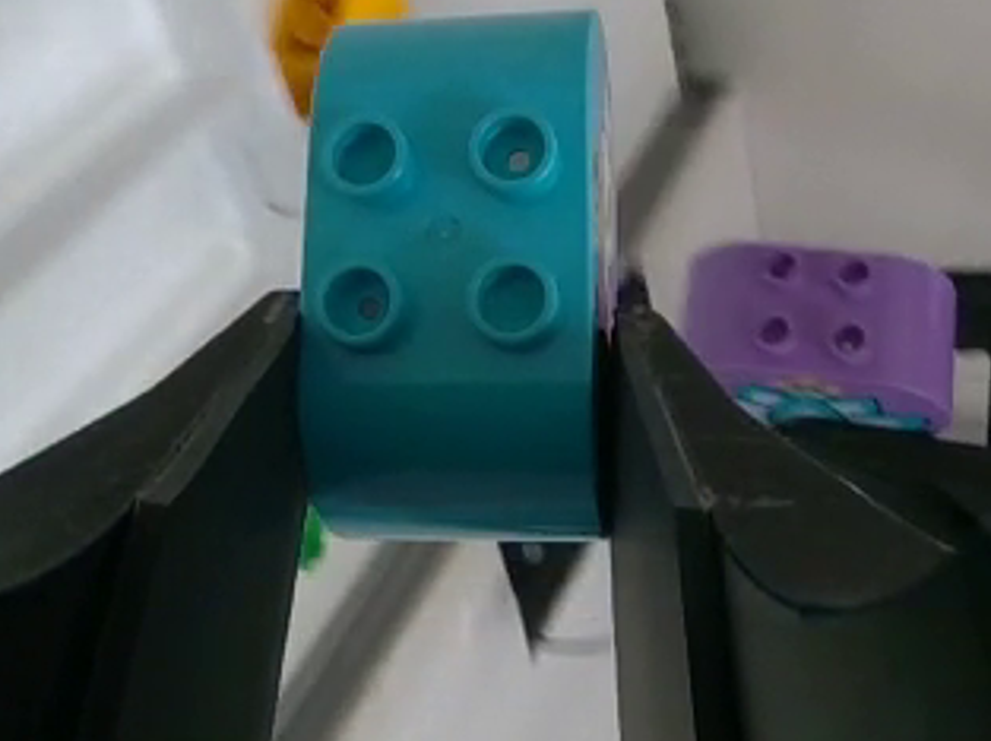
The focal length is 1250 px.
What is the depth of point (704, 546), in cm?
7.8
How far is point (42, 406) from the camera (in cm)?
37.5
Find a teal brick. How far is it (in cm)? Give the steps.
Position in the image: (451, 273)
Edges: (451, 535), (462, 19)
Apparent size = sqrt((462 - 451)**2 + (535 - 19)**2) = 516 px
Actual size ~ 5.8 cm
Distance = focal length * actual size / apparent size = 1250 * 5.8 / 516 = 14.1 cm
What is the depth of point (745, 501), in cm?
8.6
